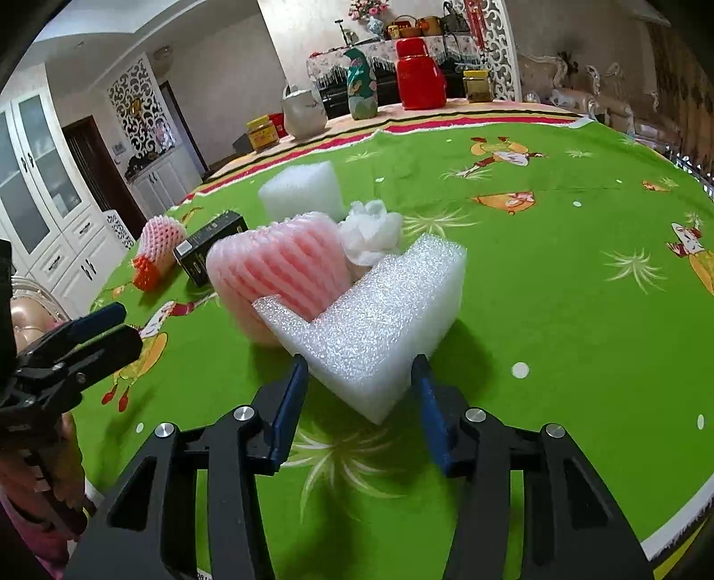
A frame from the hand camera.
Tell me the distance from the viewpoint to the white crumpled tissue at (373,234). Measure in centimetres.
About 14.2 cm.

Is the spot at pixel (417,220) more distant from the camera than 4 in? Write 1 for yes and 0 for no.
1

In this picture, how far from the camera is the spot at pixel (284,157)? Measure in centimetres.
About 56.5 cm.

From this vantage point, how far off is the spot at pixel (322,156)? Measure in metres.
About 0.473 m.

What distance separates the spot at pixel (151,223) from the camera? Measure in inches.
About 11.4 in.

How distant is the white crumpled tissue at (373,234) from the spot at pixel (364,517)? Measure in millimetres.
About 140 mm.

